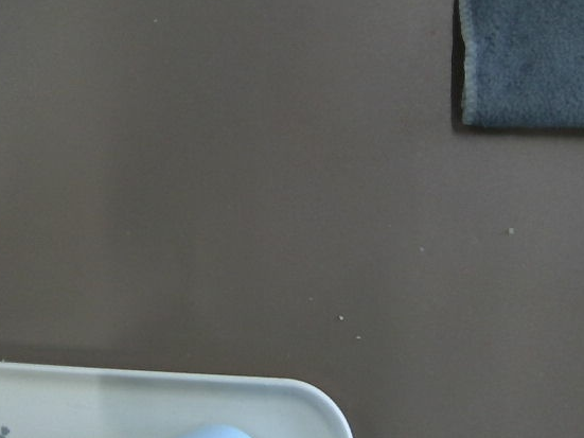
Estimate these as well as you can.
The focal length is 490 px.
- quick q: the spot at (359, 143) under 0.12 m from the cam? True or false?
- False
- Which one's nearer, the spot at (570, 41) or the spot at (31, 110)?
- The spot at (570, 41)
- Measure the spot at (570, 41) to the spot at (324, 31), straight line.
- 0.126 m
- Kindly provide the distance between the spot at (261, 48) and the spot at (295, 358).
- 0.174 m
